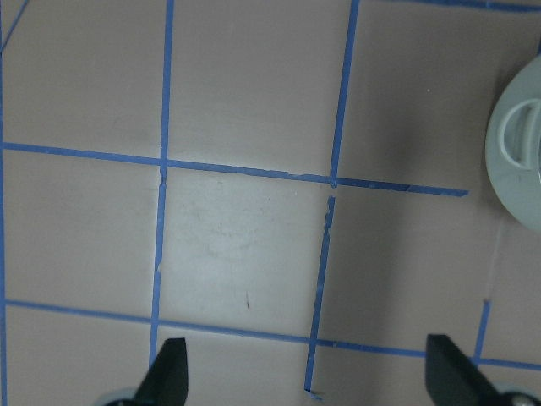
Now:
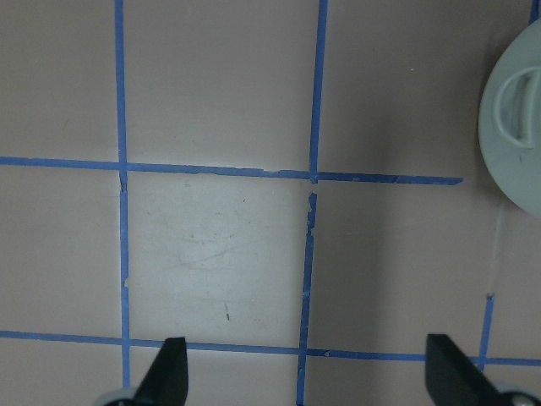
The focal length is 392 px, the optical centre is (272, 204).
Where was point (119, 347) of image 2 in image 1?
[149, 326]
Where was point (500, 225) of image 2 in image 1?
[500, 236]
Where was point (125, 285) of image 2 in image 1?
[158, 269]
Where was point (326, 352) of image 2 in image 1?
[334, 343]
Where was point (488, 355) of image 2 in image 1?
[482, 356]
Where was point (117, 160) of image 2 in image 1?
[158, 156]
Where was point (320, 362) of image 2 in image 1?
[328, 352]
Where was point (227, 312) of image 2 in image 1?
[248, 300]
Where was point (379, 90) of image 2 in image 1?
[397, 108]
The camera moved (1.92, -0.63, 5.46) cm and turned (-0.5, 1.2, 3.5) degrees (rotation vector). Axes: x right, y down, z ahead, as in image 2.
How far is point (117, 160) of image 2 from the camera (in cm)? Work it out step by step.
In image 1: (158, 156)
Lens distortion: small
Without the rotation = (158, 156) rotated by (0.5, -1.2, -3.5) degrees = (146, 160)
Shift in x = 146 - 117 = 29 px
Pixels from centre = 146 - 272 = -126 px
Depth = (focal length * move right - pixels from centre * move ahead) / shift = (392 * 1.92 - (-126) * 5.46) / 29 = (752.64 - (-687.96)) / 29 = 1440.6 / 29 = 49.7 cm
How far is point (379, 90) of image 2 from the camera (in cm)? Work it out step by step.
In image 1: (397, 108)
Lens distortion: small
Without the rotation = (397, 108) rotated by (0.5, -1.2, -3.5) degrees = (382, 98)
Shift in y = 98 - 90 = 8 px, too small to triangulate
Estimated depth ~ 46.6 cm
